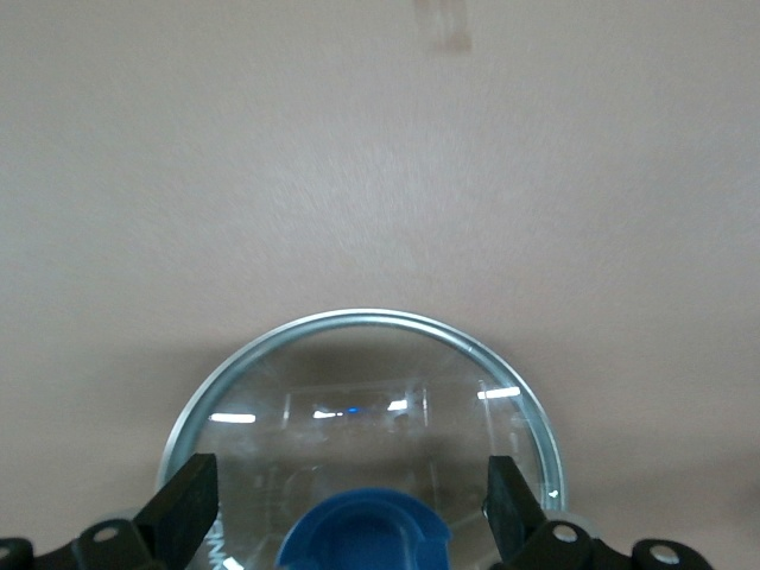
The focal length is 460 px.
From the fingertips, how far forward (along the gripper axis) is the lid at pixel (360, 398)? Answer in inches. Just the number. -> 1.3
